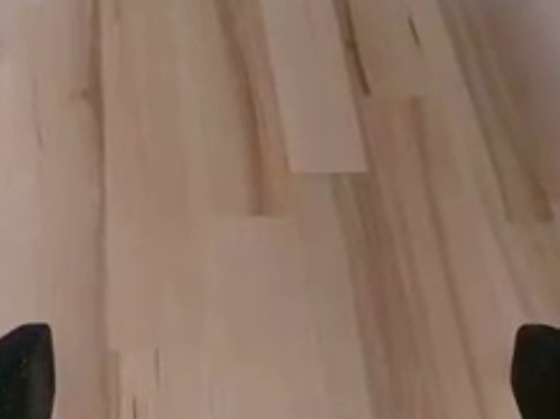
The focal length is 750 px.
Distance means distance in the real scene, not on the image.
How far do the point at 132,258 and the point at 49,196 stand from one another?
5.1 cm

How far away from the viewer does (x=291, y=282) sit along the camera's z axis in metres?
0.35

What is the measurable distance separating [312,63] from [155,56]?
3.47 inches

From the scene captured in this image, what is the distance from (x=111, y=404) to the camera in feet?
0.98

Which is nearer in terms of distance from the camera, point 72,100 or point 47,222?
point 47,222

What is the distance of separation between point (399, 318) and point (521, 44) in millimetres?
213

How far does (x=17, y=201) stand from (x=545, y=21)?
1.122 feet

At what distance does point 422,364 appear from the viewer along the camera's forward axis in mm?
339

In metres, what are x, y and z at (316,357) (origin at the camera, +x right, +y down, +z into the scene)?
(0.016, 0.066, 0.330)

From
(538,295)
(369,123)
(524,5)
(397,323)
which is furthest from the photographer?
(524,5)

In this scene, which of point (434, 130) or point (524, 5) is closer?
point (434, 130)

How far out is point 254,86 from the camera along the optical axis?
16.00 inches

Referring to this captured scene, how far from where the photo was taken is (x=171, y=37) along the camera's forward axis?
41.3cm

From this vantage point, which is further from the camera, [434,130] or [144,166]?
[434,130]

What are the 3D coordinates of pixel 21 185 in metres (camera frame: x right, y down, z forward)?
(-0.123, -0.011, 0.345)

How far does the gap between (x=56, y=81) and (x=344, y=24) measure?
0.17 metres

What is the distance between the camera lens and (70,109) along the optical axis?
1.224 ft

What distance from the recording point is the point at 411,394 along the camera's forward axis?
33.1cm

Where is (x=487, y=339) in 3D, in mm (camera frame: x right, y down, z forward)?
(95, 61, 353)

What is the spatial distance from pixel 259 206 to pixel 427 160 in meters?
0.10

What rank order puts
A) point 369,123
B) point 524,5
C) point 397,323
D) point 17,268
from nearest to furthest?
point 17,268, point 397,323, point 369,123, point 524,5

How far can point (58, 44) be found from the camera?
15.53 inches

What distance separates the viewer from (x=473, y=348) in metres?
0.35
